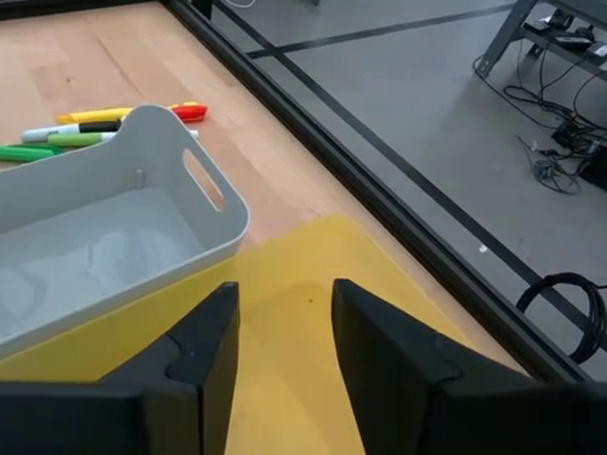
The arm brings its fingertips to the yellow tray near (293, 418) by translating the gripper 1 inch to the right, 6 inches down and 4 inches forward.
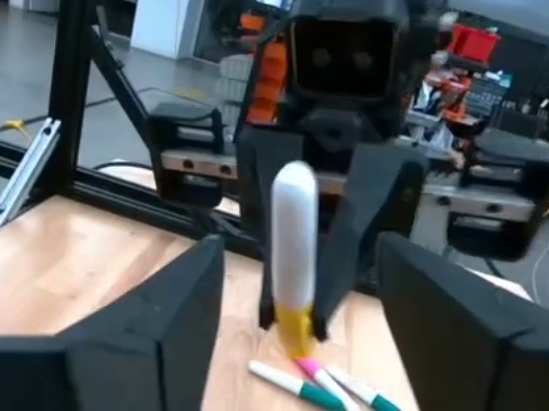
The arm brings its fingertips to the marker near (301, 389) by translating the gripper 1 inch to the right, 10 inches down and 8 inches forward.
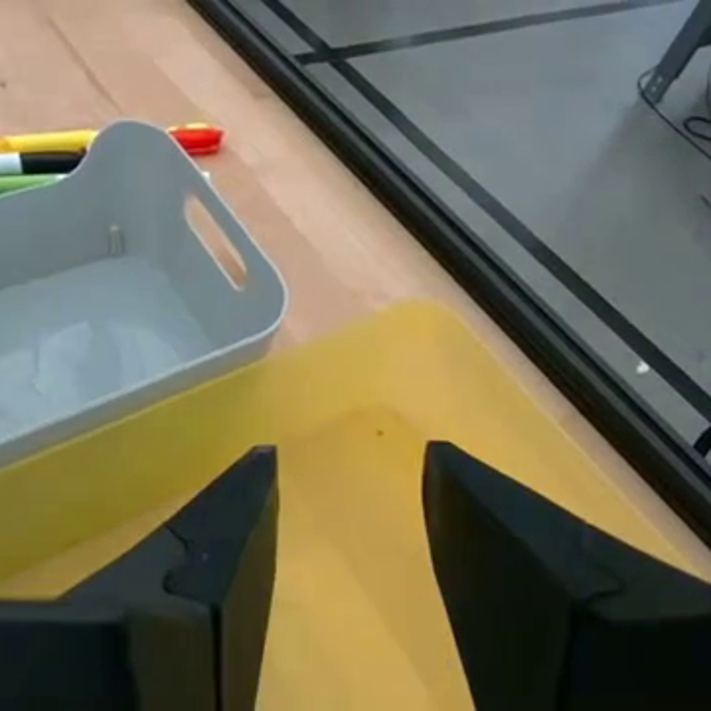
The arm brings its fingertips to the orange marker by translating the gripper 3 inches to the left, 2 inches up and 13 inches forward.
